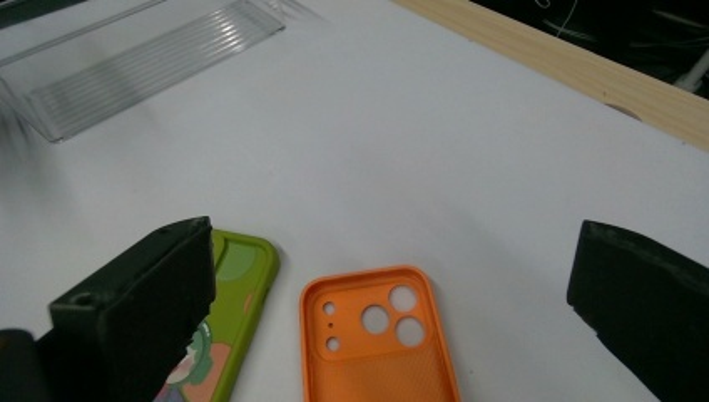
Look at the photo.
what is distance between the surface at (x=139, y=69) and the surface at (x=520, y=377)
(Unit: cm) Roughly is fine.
42 cm

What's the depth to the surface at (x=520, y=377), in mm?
186 mm

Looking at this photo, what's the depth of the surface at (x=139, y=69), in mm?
370 mm

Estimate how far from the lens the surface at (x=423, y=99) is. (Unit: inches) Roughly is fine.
12 in

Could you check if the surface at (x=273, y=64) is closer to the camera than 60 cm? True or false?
true

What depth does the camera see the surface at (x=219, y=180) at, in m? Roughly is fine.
0.28 m

